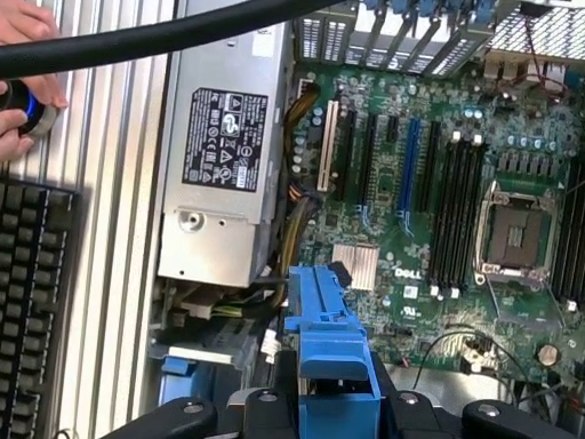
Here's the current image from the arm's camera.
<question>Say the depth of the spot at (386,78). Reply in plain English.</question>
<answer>The estimated depth of the spot at (386,78) from the camera is 0.451 metres.</answer>
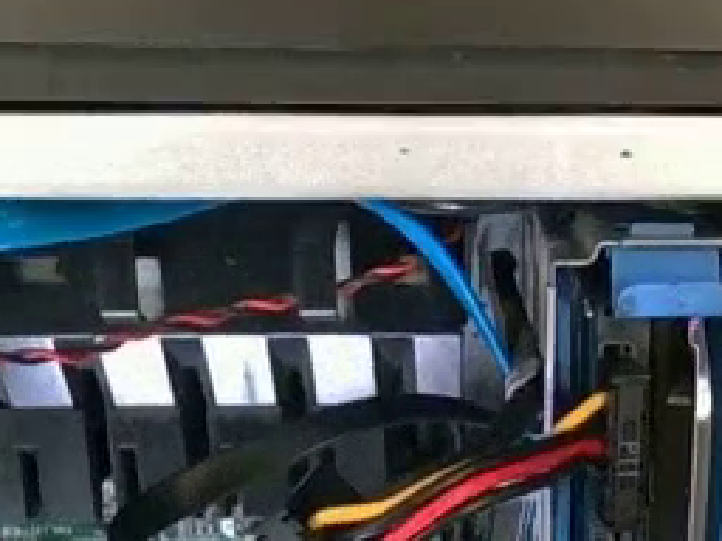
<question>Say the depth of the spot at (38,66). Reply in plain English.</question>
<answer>The estimated depth of the spot at (38,66) from the camera is 0.150 metres.</answer>
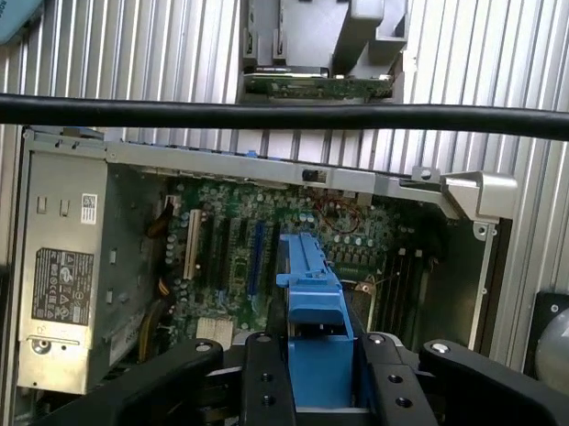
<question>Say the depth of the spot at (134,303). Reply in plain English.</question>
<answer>The estimated depth of the spot at (134,303) from the camera is 0.395 metres.</answer>
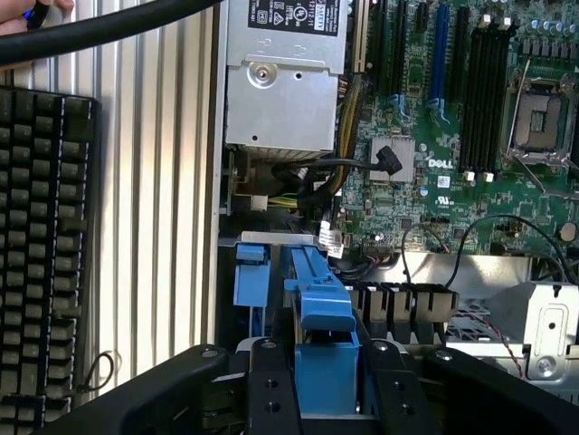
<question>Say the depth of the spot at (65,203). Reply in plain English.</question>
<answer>The estimated depth of the spot at (65,203) from the camera is 0.329 metres.</answer>
